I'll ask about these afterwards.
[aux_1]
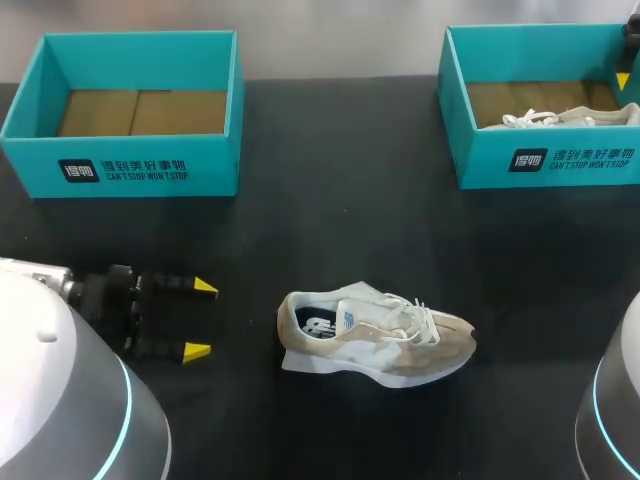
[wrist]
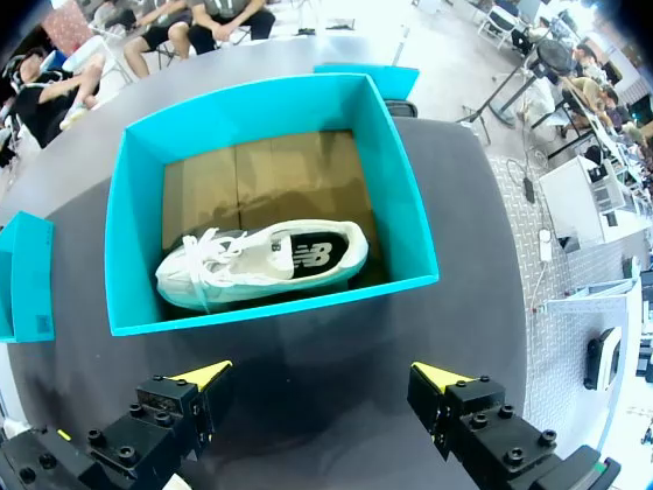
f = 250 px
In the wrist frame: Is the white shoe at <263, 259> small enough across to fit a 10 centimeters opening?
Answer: yes
